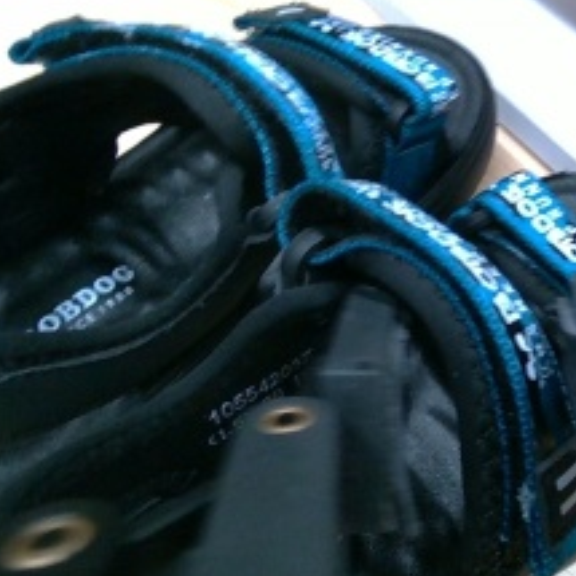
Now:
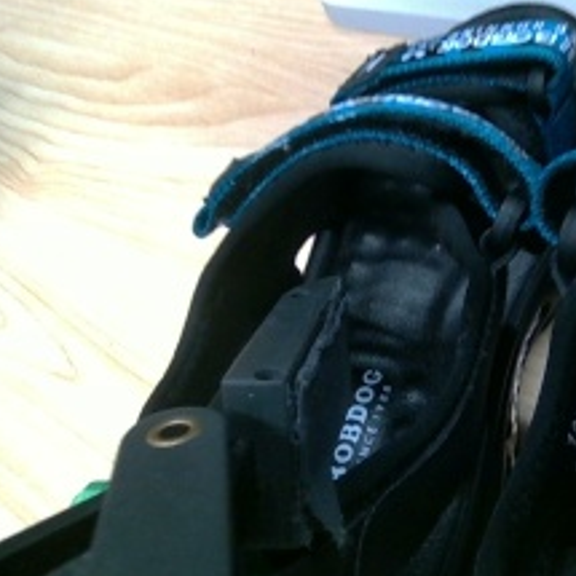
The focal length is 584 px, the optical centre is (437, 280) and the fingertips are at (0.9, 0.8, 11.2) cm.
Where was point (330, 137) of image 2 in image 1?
[172, 52]
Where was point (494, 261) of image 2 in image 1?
[252, 234]
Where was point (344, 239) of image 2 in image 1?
[183, 144]
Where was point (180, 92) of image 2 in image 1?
out of view
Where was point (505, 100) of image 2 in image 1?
[368, 110]
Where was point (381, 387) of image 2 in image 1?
[125, 286]
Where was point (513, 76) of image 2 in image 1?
[384, 94]
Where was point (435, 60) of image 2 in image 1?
[332, 41]
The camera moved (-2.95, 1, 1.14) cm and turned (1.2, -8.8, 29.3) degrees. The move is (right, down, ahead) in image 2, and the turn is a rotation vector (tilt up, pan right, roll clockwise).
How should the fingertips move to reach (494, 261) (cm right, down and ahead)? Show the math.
Match in image 1: (252, 234)
Lens distortion: small
Without the rotation = (252, 234) rotated by (-1.2, 8.8, -29.3) degrees = (347, 318)
Shift in x = 347 - 494 = -147 px
Pixels from centre = 347 - 437 = -90 px
Depth = (focal length * move right - pixels from centre * move ahead) / shift = (584 * (-2.95) - (-90) * 1.14) / (-147) = (-1722.8 - (-102.6)) / (-147) = -1620.2 / (-147) = 11.0 cm
Right of the camera = (x - centre x) * depth / focal length = (494 - 437) * 11.0 / 584 = 1.1 cm
Down from the camera = (y - centre y) * depth / focal length = (261 - 280) * 11.0 / 584 = -0.4 cm
Offset = (right, down, depth) - fingertips = (1.1, -0.4, 11.0) - (0.9, 0.8, 11.2) = (0.2, -1.2, -0.2) cm
Would closing now pinch that exact spot? maybe
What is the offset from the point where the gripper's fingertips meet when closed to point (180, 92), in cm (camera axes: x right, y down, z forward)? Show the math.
Match in image 1: out of view, so can't triangulate
Depth: about 26.6 cm
Right of the camera = (x - centre x) * depth / focal length = (180 - 437) * 26.6 / 584 = -11.7 cm
Down from the camera = (y - centre y) * depth / focal length = (92 - 280) * 26.6 / 584 = -8.6 cm
Offset = (right, down, depth) - fingertips = (-11.7, -8.6, 26.6) - (0.9, 0.8, 11.2) = (-12.6, -9.4, 15.4) cm
Would closing now pinch that exact spot? no
